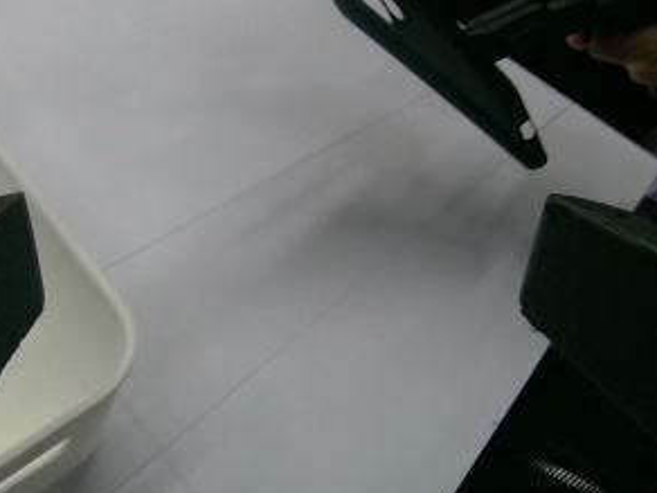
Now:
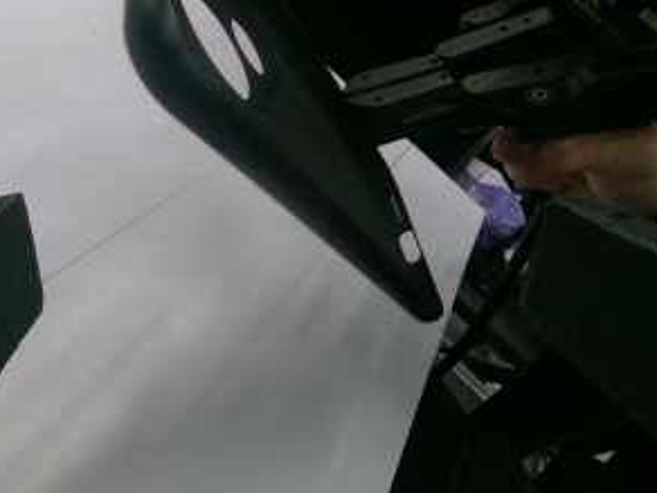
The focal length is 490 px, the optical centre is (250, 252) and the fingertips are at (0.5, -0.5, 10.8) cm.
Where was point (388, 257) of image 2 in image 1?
[507, 132]
